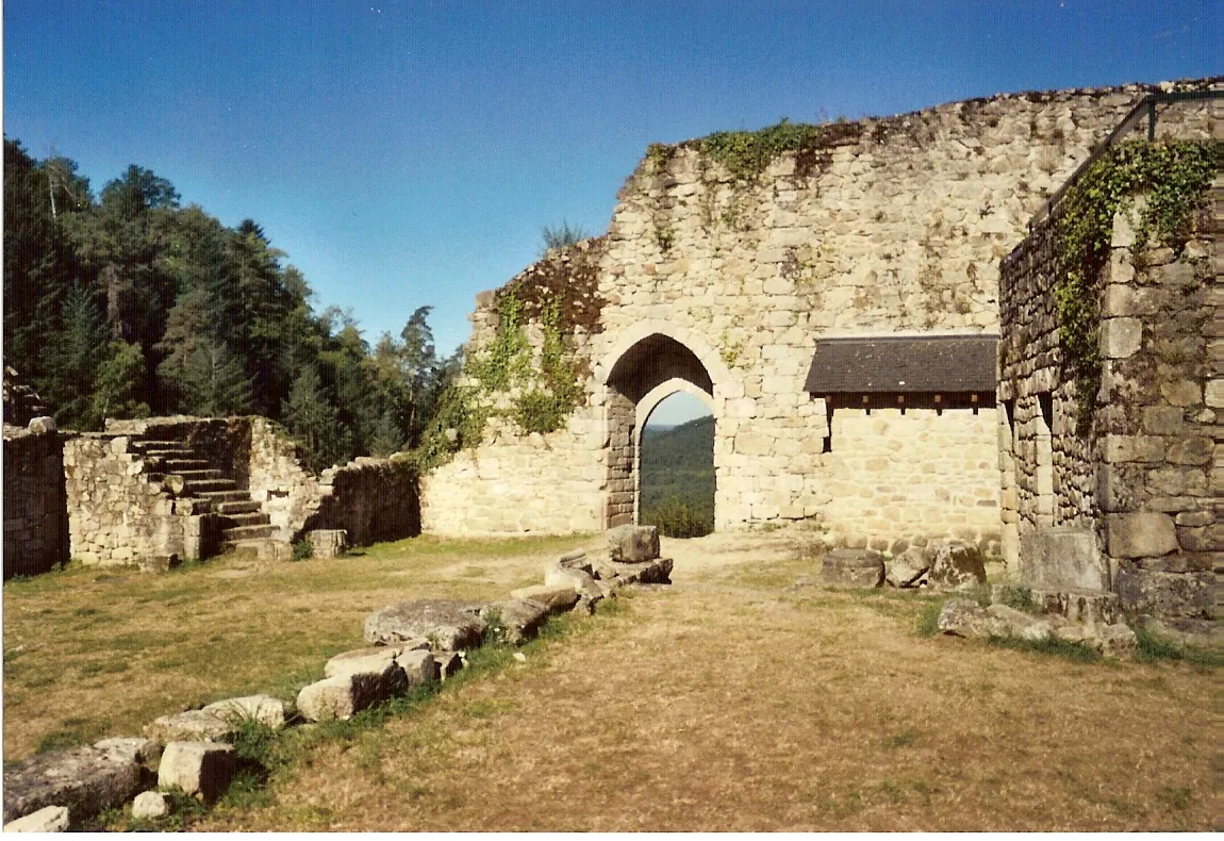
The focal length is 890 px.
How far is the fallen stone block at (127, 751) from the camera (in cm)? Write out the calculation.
Endpoints: (95, 742), (156, 760)
Real size ≈ 33.2 cm
Size in the image = √((156 - 95)² + (760 - 742)²) = 64 px
Distance from the camera = focal length · real size / size in the image = 890 · 33.2 / 64 = 461.7 cm
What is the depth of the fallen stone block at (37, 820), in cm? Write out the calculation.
Endpoints: (4, 824), (70, 823)
Real size ≈ 29.1 cm
Size in the image = √((70 - 4)² + (824 - 823)²) = 66 px
Distance from the camera = focal length · real size / size in the image = 890 · 29.1 / 66 = 392.4 cm
